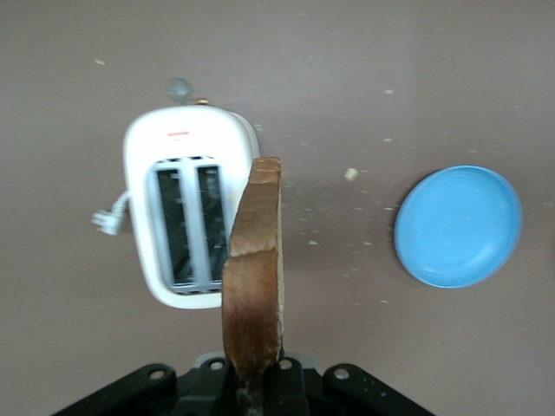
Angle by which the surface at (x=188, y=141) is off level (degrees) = 5 deg
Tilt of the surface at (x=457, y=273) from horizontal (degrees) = 26 deg
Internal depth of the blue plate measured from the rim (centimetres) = 1.8 centimetres
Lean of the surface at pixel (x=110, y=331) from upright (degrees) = 90 deg
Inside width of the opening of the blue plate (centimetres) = 18.9 centimetres
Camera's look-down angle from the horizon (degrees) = 77 deg
